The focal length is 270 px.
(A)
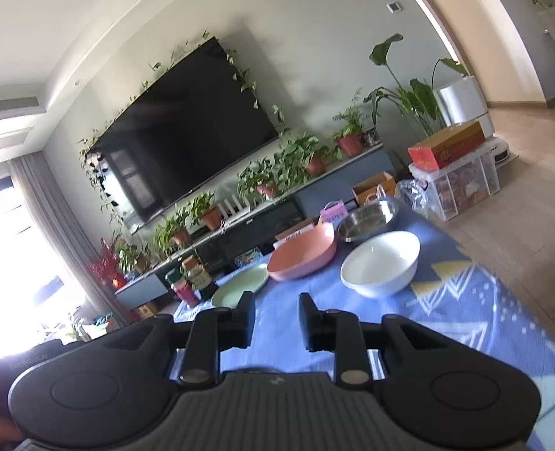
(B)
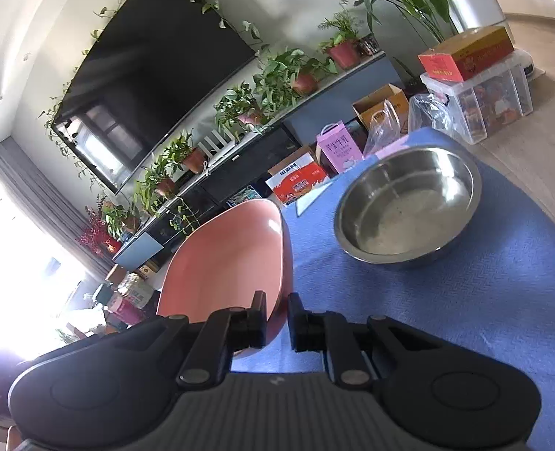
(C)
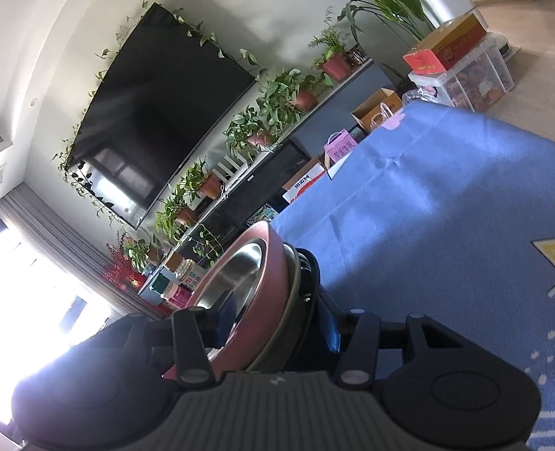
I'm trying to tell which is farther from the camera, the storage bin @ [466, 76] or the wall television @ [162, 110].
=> The wall television is the more distant one.
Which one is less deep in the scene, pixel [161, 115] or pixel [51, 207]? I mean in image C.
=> Should be pixel [161, 115].
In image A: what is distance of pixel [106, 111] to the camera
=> The camera is 1.70 meters from pixel [106, 111].
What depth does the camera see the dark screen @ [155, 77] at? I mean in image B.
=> About 1.26 meters.
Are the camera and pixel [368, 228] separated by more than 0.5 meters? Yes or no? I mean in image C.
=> no
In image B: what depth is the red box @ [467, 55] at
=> The depth is 0.59 meters.
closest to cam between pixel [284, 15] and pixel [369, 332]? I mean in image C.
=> The nearer one is pixel [369, 332].
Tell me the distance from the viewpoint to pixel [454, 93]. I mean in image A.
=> Looks like 1.19 meters.
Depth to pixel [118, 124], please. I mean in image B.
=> It's about 1.45 meters away.
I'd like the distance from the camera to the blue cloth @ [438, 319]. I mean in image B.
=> About 0.12 meters.
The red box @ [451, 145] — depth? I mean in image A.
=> Roughly 0.96 meters.
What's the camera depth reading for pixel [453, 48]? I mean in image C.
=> The camera is 0.68 meters from pixel [453, 48].
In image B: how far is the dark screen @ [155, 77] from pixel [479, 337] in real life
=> Roughly 1.66 meters.
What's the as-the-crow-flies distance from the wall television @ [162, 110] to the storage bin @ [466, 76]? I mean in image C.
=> About 1.57 meters.
